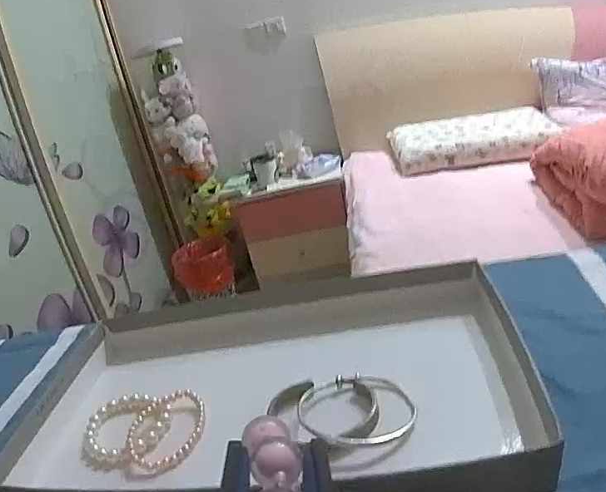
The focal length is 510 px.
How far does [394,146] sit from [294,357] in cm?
173.9

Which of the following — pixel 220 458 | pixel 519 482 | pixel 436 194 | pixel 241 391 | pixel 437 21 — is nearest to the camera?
pixel 519 482

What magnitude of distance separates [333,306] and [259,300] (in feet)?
0.197

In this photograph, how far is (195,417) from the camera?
324 mm

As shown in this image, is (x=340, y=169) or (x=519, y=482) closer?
(x=519, y=482)

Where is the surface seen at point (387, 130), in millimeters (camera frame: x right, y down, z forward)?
(364, -505, 2166)

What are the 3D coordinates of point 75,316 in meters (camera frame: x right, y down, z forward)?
(-0.757, 0.216, 1.575)

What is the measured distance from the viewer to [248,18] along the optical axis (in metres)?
2.116

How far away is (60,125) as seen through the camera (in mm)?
1653

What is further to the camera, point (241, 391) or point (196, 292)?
point (196, 292)

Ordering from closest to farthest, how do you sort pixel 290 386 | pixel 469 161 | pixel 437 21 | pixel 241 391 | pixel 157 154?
pixel 290 386
pixel 241 391
pixel 469 161
pixel 437 21
pixel 157 154

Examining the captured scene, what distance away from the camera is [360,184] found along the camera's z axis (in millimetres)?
1827

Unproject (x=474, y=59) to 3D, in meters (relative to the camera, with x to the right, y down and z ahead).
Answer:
(0.732, -0.825, 2.023)

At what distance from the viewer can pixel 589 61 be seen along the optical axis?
1918 millimetres

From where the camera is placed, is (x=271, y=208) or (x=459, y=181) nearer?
(x=459, y=181)

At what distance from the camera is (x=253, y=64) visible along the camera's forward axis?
86.24 inches

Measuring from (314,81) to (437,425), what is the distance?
2105 millimetres

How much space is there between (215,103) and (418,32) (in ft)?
3.120

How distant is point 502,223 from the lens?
1.285 m

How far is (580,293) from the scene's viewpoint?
359mm

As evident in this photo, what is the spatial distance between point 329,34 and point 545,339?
2016 millimetres

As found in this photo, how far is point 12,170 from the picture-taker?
1.391 metres

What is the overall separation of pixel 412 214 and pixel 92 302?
1.105m
